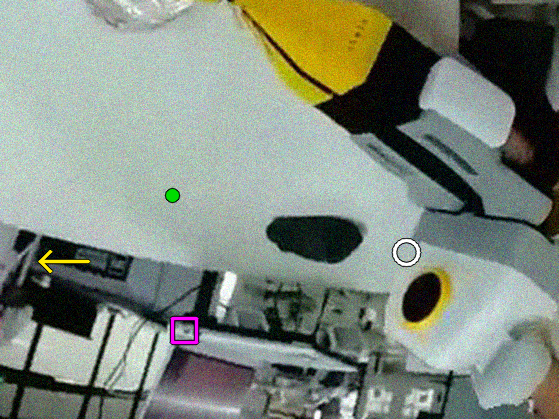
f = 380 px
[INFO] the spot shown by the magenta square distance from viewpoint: 617 millimetres
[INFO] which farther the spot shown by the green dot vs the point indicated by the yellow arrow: the point indicated by the yellow arrow
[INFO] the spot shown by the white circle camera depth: 430 millimetres
